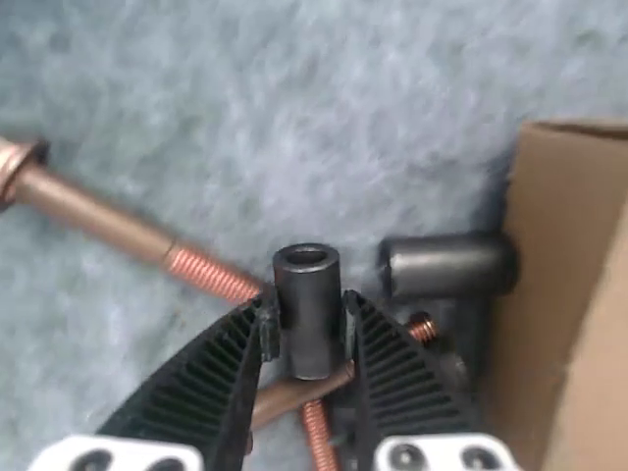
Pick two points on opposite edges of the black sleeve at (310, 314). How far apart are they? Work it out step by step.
Actual span: about 3.6 cm
Endpoints: (304, 244), (316, 379)
Span in pixels = sqrt((316 - 304)^2 + (379 - 244)^2) = 136 px
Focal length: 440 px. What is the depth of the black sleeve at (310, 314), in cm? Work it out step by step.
Depth = focal length * actual span / span in pixels = 440 * 3.6 / 136 = 11.6 cm
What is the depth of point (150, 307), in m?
0.133
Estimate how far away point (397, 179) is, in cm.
12.9
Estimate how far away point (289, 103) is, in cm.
11.8
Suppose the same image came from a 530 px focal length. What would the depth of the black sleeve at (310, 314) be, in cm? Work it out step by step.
Depth = focal length * actual span / span in pixels = 530 * 3.6 / 136 = 14.0 cm
